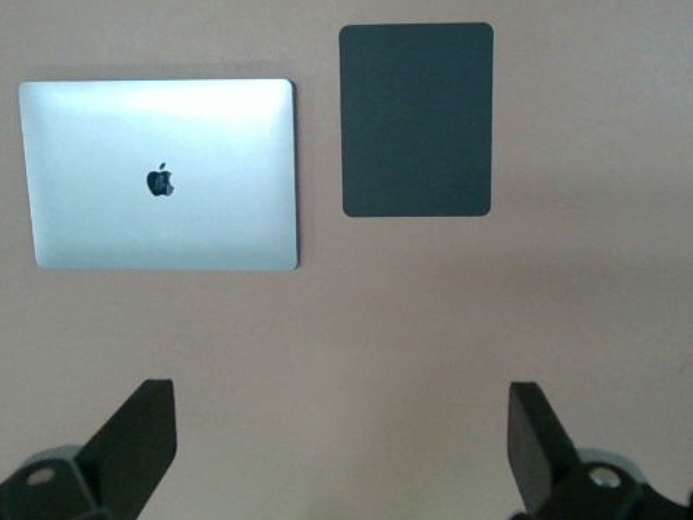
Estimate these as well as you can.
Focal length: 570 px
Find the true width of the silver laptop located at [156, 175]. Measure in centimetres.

Roughly 21.0 centimetres.

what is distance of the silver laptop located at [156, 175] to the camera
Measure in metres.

0.629 metres, roughly.

